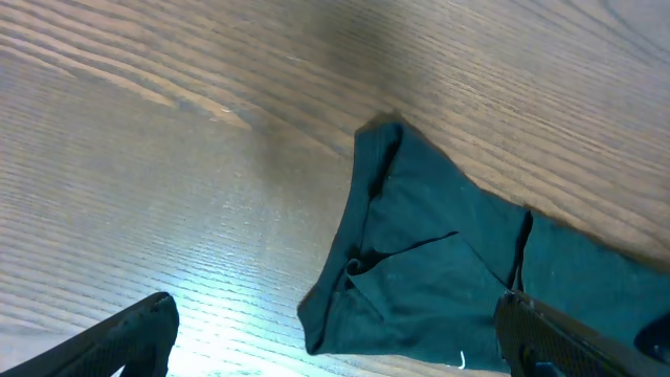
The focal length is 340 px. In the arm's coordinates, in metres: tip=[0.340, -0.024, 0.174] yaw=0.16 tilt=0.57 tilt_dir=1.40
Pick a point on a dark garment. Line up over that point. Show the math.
Dark garment: pixel (433, 241)
Going straight down, the gripper lands at: (289, 248)
Gap right in the image ≈ 0.126 m
Gap up in the image ≈ 0.006 m
Image right, in the arm's axes = (cos(yaw), sin(yaw)) = (cos(0.16), sin(0.16)) = (0.987, 0.159)
Image up, in the arm's axes = (-sin(yaw), cos(yaw)) = (-0.159, 0.987)
Move = gap right × image right + gap up × image up = 0.126 × (0.987, 0.159) + 0.006 × (-0.159, 0.987) = (0.123, 0.026) m
Target = tip + move = (0.340, -0.024) + (0.123, 0.026) = (0.463, 0.002) m
Length of the move = √(0.123² + 0.026²) = 0.126 m
Lined up to begin with (within 0.02 m)? 0.126 ≥ 0.02, so no
